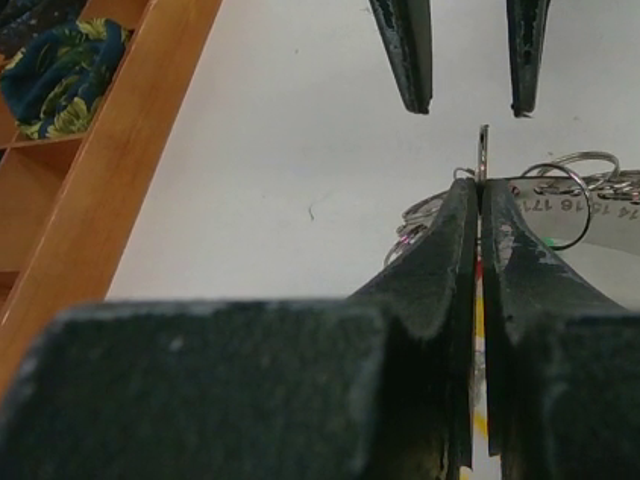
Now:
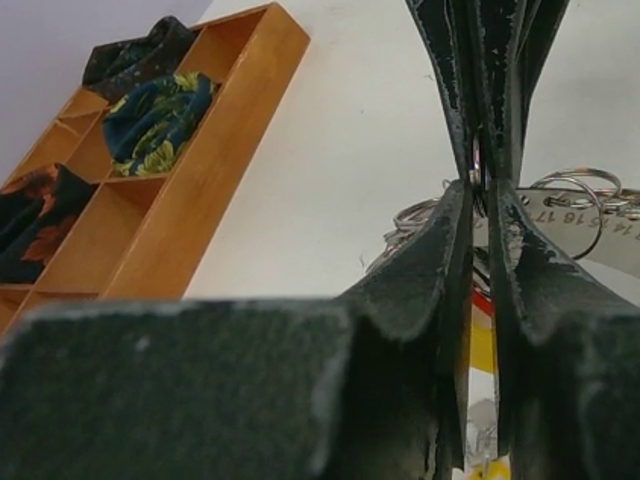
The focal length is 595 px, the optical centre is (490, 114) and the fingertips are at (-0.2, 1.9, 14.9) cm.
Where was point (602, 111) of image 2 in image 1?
[557, 37]
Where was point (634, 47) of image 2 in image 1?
out of view
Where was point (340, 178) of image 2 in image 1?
[279, 126]
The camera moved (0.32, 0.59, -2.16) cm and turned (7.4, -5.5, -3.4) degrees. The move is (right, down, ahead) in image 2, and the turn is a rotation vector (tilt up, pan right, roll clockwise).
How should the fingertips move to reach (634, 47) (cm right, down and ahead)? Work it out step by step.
Match in image 1: out of view, so can't triangulate
Estimated depth ≈ 34.4 cm
Right of the camera = (x - centre x) · depth / focal length = (634 - 490) · 34.4 / 595 = 8.3 cm
Down from the camera = (y - centre y) · depth / focal length = (47 - 114) · 34.4 / 595 = -3.9 cm
From the fingertips = (right, down, depth) - fingertips = (8.3, -3.9, 34.4) - (-0.2, 1.9, 14.9) = (8.5, -5.8, 19.5) cm
Between the fingers? no
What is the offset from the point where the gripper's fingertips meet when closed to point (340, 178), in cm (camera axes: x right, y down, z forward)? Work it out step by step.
Match in image 1: (279, 126)
Lens distortion: small
Corrected for the turn = (279, 126) rotated by (-7.4, 5.5, 3.4) degrees = (337, 191)
Disparity in y = 191 - 178 = 13 px
Pixels from centre = 191 - 114 = 77 px
Depth = (focal length · move down - pixels from centre · move ahead) / disparity = (595 · 0.59 - 77 · (-2.16)) / 13 = (351.05 - (-166.32)) / 13 = 517.37 / 13 = 39.8 cm
Right of the camera = (x - centre x) · depth / focal length = (340 - 490) · 39.8 / 595 = -10.0 cm
Down from the camera = (y - centre y) · depth / focal length = (178 - 114) · 39.8 / 595 = 4.3 cm
From the fingertips = (right, down, depth) - fingertips = (-10.0, 4.3, 39.8) - (-0.2, 1.9, 14.9) = (-9.8, 2.4, 24.9) cm
Between the fingers? no
